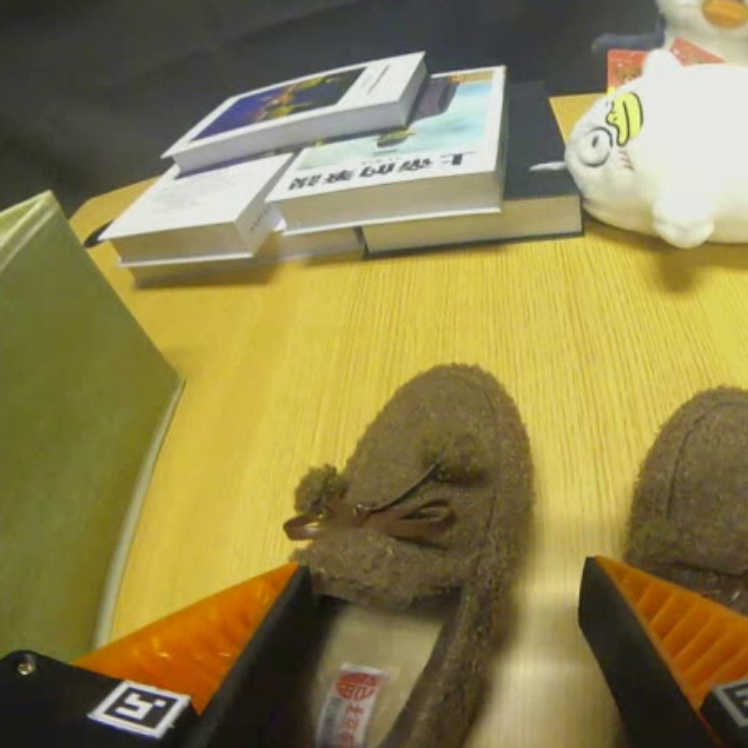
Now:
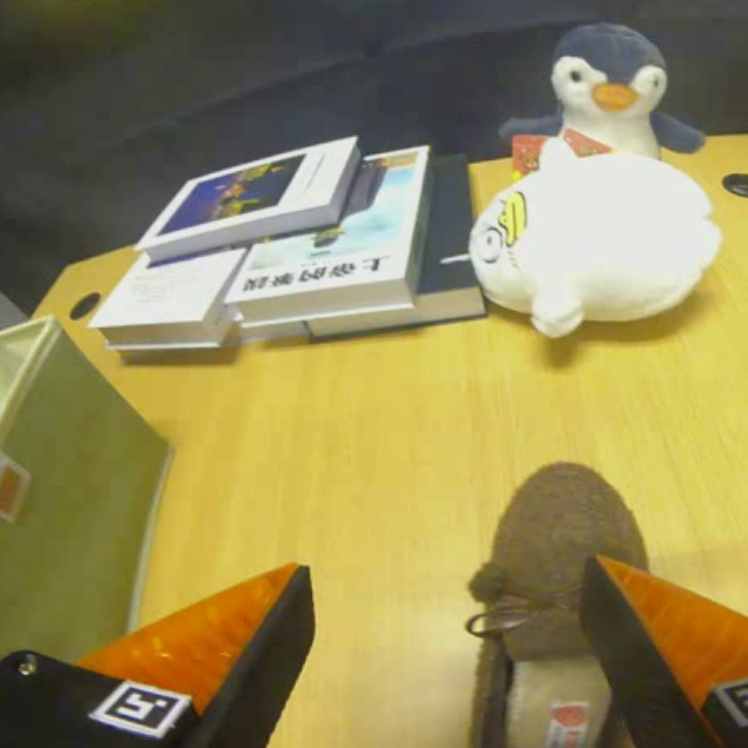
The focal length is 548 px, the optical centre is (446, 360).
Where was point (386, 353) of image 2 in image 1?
[460, 272]
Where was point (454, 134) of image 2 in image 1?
[529, 64]
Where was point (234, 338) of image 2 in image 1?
[272, 251]
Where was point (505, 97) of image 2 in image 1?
[581, 36]
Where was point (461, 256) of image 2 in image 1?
[555, 163]
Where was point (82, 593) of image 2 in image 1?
[43, 558]
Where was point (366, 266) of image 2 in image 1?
[444, 161]
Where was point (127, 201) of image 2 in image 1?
[162, 126]
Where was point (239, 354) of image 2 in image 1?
[276, 273]
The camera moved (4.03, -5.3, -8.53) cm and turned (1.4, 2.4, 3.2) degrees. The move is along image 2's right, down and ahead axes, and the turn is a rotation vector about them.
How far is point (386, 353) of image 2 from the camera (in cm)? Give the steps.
In image 1: (460, 272)
Lens distortion: too large to triangulate
Depth by eye ≈ 44.6 cm
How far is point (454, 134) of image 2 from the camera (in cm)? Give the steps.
In image 1: (529, 64)
Lens distortion: too large to triangulate
Depth by eye ≈ 71.9 cm
